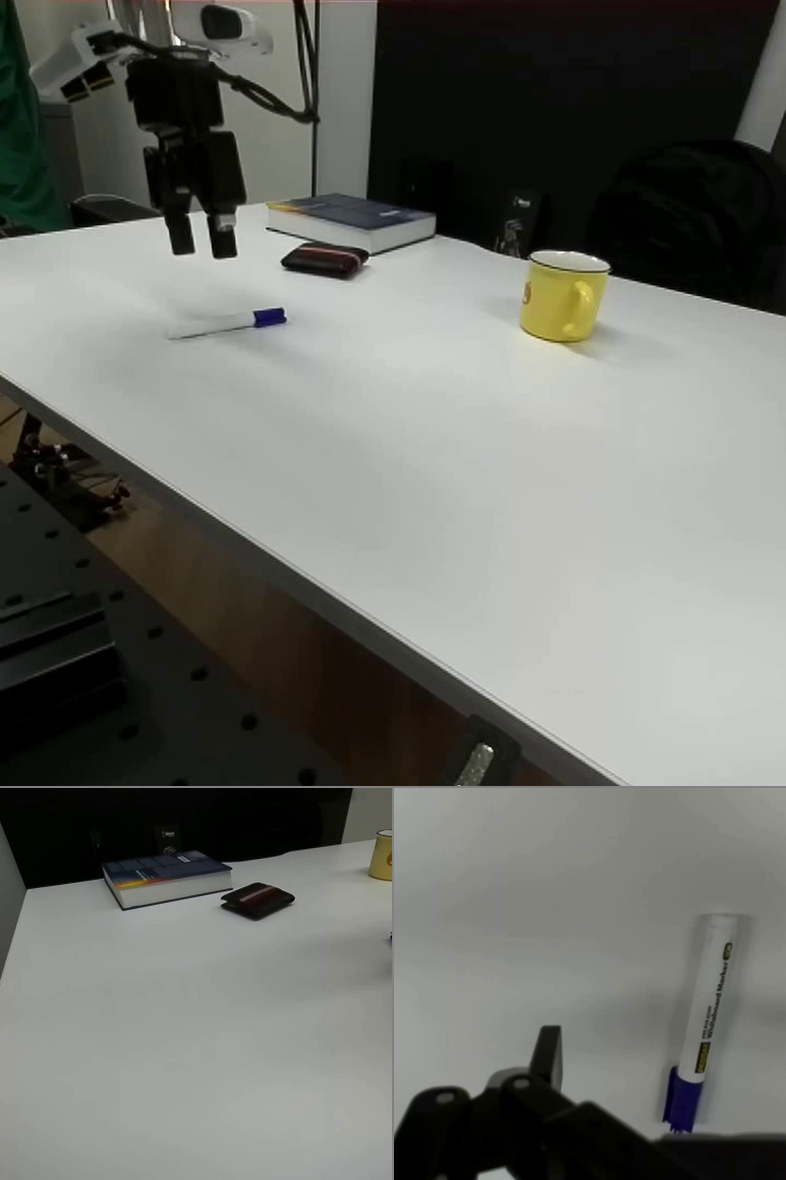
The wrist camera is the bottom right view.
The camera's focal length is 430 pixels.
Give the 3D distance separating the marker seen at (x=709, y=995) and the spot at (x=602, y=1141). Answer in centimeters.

15.4 centimeters

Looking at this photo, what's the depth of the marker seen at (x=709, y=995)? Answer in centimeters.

22.5 centimeters

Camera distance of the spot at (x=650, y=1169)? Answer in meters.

0.076 meters

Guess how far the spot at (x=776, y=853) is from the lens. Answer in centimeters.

20.9 centimeters

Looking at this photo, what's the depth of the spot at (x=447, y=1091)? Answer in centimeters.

10.9 centimeters

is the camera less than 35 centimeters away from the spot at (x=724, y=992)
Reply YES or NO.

YES

